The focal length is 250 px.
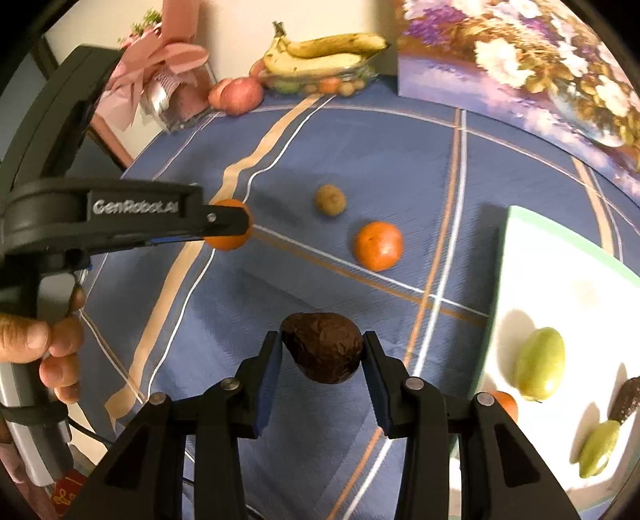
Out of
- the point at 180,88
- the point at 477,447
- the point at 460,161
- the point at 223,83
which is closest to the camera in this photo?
the point at 477,447

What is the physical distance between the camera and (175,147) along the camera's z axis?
368mm

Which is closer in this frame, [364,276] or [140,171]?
[364,276]

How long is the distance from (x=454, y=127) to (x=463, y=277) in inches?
8.01

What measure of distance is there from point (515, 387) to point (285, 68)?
476mm

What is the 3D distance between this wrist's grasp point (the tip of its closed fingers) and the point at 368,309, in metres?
0.056

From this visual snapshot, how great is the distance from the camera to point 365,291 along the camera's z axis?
0.177 m

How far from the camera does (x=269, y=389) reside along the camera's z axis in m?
0.083

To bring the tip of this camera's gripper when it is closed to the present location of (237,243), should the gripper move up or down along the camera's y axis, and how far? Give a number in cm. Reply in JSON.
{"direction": "up", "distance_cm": 5.9}

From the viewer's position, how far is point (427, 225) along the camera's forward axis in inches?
7.35

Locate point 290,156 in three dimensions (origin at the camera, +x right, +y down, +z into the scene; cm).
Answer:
(-3.2, -13.5, 25.8)

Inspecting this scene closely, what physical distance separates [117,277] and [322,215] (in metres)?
0.286

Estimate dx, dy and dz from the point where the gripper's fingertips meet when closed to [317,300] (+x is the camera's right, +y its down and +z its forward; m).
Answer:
(-0.002, -0.017, 0.053)

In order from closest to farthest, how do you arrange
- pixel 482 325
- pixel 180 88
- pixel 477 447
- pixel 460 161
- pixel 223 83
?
pixel 477 447
pixel 482 325
pixel 460 161
pixel 180 88
pixel 223 83

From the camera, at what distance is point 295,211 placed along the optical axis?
0.724 ft

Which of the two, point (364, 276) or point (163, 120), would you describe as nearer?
point (364, 276)

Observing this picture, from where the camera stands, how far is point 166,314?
0.208 m

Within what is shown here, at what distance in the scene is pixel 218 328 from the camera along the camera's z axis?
0.622 feet

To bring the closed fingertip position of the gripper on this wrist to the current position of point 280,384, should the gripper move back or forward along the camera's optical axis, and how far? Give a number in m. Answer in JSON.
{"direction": "forward", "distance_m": 0.032}

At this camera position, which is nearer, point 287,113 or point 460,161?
point 460,161

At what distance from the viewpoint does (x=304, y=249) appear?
0.203m

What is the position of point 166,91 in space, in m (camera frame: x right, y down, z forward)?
(-0.263, -0.316, 0.271)

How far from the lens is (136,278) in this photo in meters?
0.240

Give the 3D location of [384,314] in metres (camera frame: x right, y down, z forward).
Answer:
(0.046, 0.028, 0.167)

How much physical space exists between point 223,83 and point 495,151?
466 mm

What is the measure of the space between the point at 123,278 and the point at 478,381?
1.244ft

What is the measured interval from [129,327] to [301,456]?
0.227 meters
